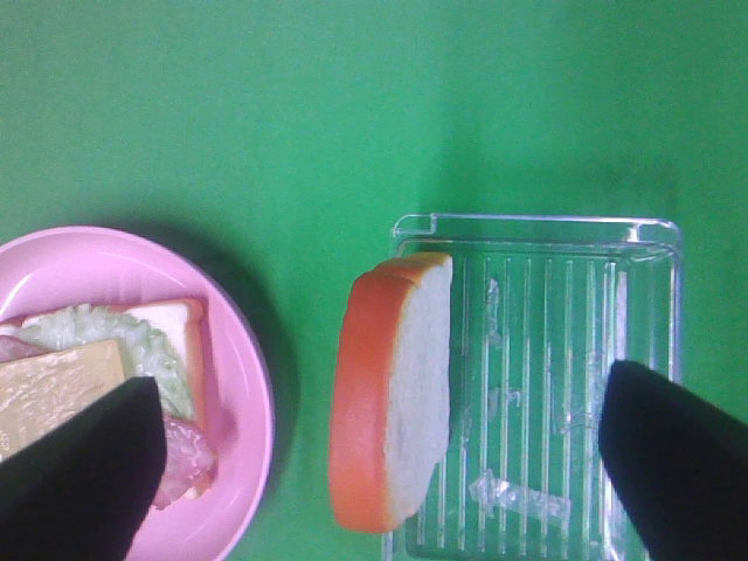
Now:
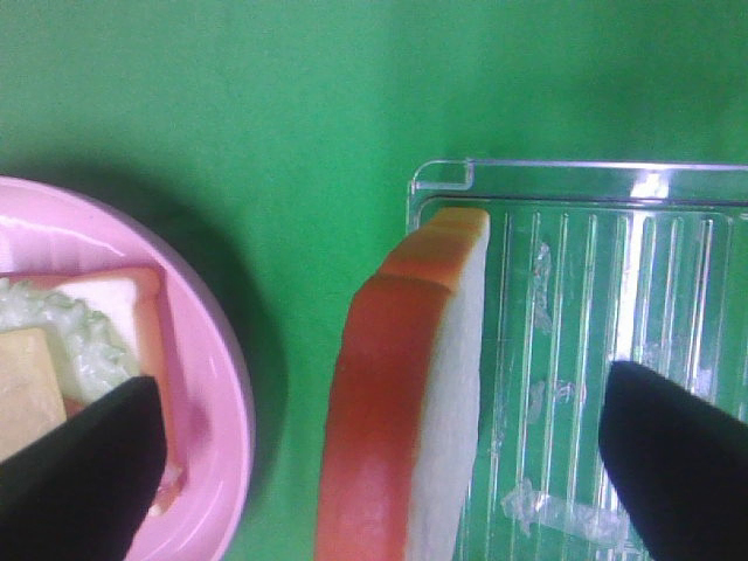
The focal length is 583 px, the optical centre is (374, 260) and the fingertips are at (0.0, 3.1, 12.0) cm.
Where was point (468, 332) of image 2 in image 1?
[433, 326]
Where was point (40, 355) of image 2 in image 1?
[113, 362]
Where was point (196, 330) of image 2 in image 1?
[231, 347]
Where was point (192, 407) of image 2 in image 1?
[223, 411]
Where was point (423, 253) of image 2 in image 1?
[397, 264]
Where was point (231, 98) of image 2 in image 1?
[262, 174]
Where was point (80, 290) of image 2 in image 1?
[144, 313]
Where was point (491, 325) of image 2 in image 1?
[456, 343]
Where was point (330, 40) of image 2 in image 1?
[335, 133]
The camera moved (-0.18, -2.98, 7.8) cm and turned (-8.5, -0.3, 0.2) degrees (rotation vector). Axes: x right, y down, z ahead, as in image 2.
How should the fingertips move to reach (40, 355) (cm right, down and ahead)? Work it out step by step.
In image 1: (113, 362)
Lens distortion: small
With the camera's turn undone = (113, 362) rotated by (8.5, 0.3, -0.2) degrees = (121, 275)
Parallax in x = 121 − 40 = 81 px
Pixels from centre = 121 − 374 = -253 px
Depth = (focal length × move right − pixels from centre × move ahead) ÷ parallax = (583 × (-0.18) − (-253) × 7.8) ÷ 81 = (-104.94 − (-1973.4)) ÷ 81 = 1868.46 ÷ 81 = 23.1 cm
Right of the camera ≈ -13.1 cm
Down from the camera ≈ 3.7 cm
Offset = (right, down, depth) − fingertips = (-13.1, 3.7, 23.1) − (0.0, 3.1, 12.0) = (-13.1, 0.6, 11.1) cm
Would the fingertips close on that exact spot? no
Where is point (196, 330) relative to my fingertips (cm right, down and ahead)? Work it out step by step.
In image 1: (231, 347)
Lens distortion: small
With the camera's turn undone = (231, 347) rotated by (8.5, 0.3, -0.2) degrees = (236, 260)
Parallax in y = 260 − 330 = -70 px
Pixels from centre = 260 − 260 = 0 px
Depth = (focal length × move down − pixels from centre × move ahead) ÷ parallax = (583 × (-2.98) − 0 × 7.8) ÷ (-70) = (-1737.34 − 0) ÷ (-70) = -1737.34 ÷ (-70) = 24.8 cm
Right of the camera = (x − centre x) × depth ÷ focal length = (196 − 374) × 24.8 ÷ 583 = -7.6 cm
Down from the camera = (y − centre y) × depth ÷ focal length = (330 − 260) × 24.8 ÷ 583 = 3.0 cm
Offset = (right, down, depth) − fingertips = (-7.6, 3.0, 24.8) − (0.0, 3.1, 12.0) = (-7.6, -0.1, 12.8) cm
Would the fingertips close on that exact spot? no
